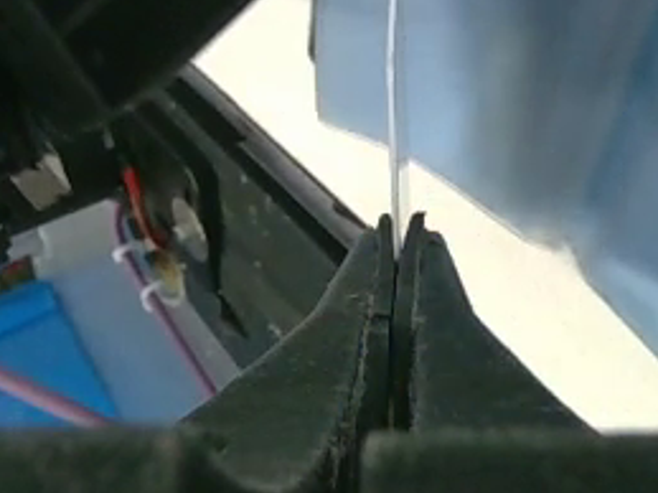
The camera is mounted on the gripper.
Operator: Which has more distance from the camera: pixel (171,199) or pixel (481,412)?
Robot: Pixel (171,199).
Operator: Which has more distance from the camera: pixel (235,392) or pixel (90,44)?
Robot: Pixel (90,44).
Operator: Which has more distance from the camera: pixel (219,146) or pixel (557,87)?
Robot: Pixel (219,146).
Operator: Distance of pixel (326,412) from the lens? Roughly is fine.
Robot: It's about 8 cm away.
